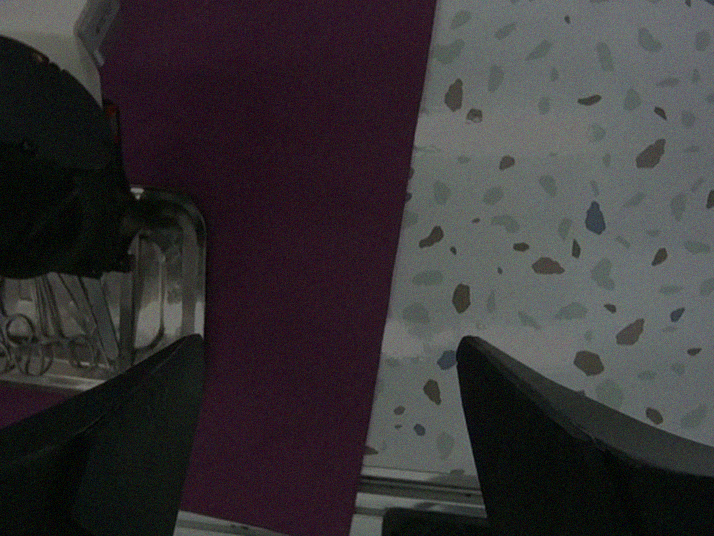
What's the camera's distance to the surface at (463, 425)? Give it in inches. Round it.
16
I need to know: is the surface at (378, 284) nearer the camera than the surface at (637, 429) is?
No.
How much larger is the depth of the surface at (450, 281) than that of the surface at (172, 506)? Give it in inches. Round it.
11
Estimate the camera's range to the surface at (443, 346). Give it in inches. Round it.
15
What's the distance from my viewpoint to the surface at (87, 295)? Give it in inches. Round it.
16
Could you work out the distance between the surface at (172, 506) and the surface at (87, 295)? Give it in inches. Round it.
13
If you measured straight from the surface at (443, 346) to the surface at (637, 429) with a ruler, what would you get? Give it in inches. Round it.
12
